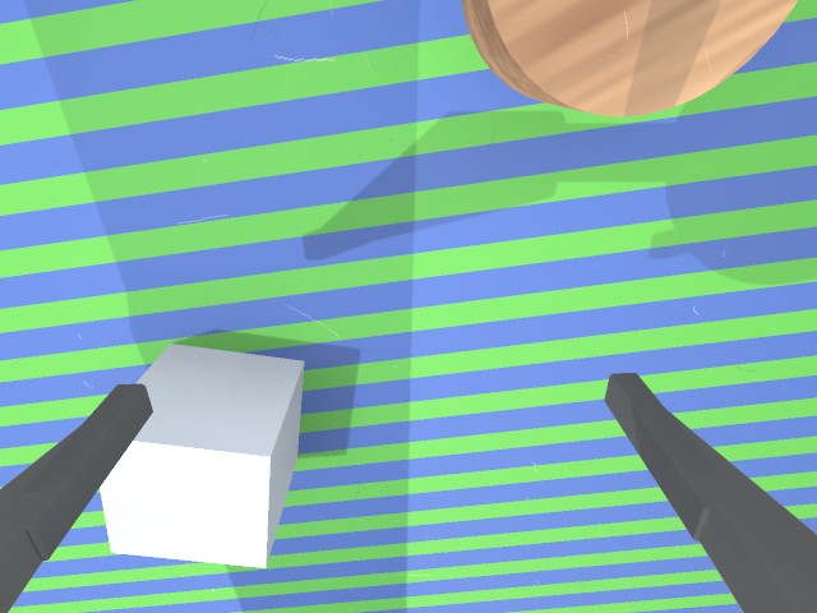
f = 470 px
[INFO] offset to the cube, gripper frame: left 48 mm, down 33 mm and forward 17 mm
[INFO] the spot at x=813, y=203 target offset from the fingertips: right 131 mm, up 24 mm and forward 58 mm
[INFO] fingertips → the spot at x=811, y=322: 158 mm
